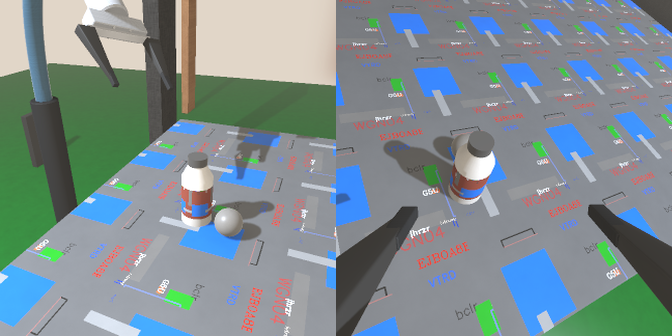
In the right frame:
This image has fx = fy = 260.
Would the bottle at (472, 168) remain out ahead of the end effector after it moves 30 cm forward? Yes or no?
no
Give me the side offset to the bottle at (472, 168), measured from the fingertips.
left by 3 cm
